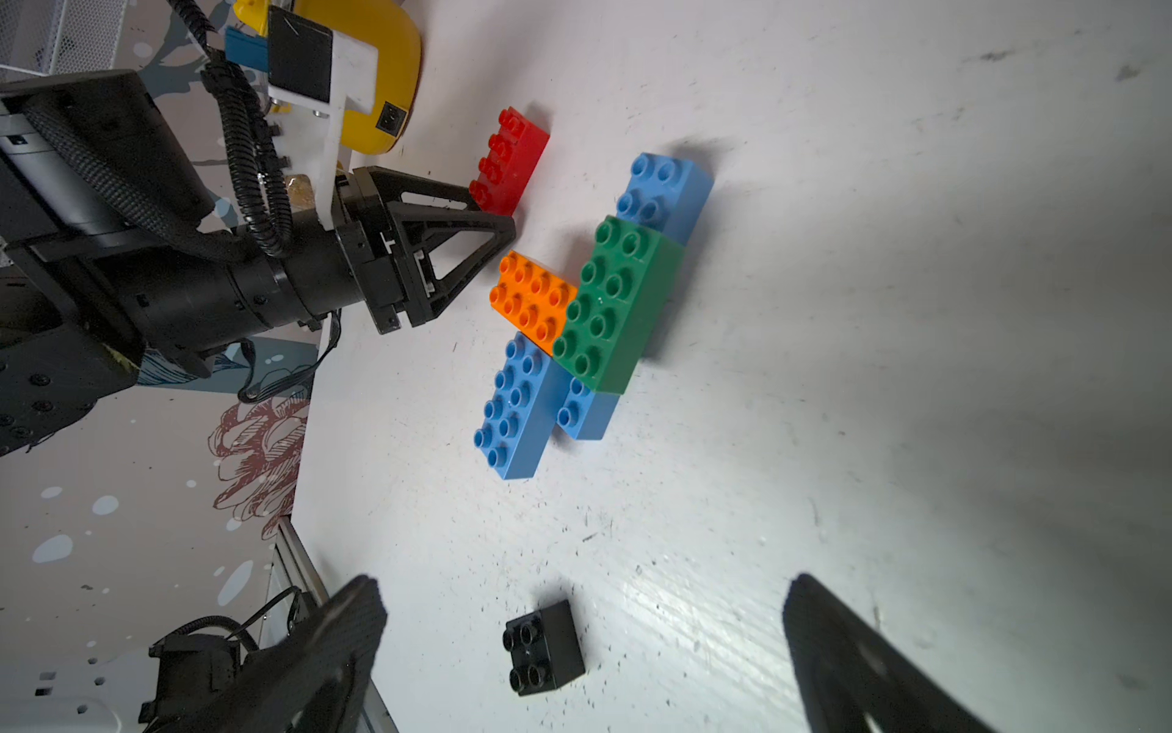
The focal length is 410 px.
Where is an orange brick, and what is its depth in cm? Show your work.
Position in the image: (531, 296)
Edge pixels: (515, 326), (549, 272)
Apparent span = √((549 − 515)² + (326 − 272)²) = 64 px
Real span ≈ 3.0 cm
Depth = focal length × real span ÷ apparent span = 410 × 3.0 ÷ 64 = 19.2 cm
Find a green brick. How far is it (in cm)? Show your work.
Position in the image: (629, 273)
Edge pixels: (578, 293), (655, 322)
Apparent span = √((655 − 578)² + (322 − 293)²) = 82 px
Real span ≈ 3.5 cm
Depth = focal length × real span ÷ apparent span = 410 × 3.5 ÷ 82 = 17.5 cm
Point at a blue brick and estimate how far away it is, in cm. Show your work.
Position in the image: (531, 383)
Edge pixels: (498, 473), (543, 352)
Apparent span = √((543 − 498)² + (473 − 352)²) = 129 px
Real span ≈ 6.1 cm
Depth = focal length × real span ÷ apparent span = 410 × 6.1 ÷ 129 = 19.4 cm
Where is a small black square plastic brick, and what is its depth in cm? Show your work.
Position in the image: (539, 634)
Edge pixels: (512, 656), (577, 640)
Apparent span = √((577 − 512)² + (656 − 640)²) = 67 px
Real span ≈ 3.4 cm
Depth = focal length × real span ÷ apparent span = 410 × 3.4 ÷ 67 = 20.8 cm
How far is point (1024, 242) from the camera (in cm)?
11.3
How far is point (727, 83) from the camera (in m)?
0.185
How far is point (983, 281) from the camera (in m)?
0.118
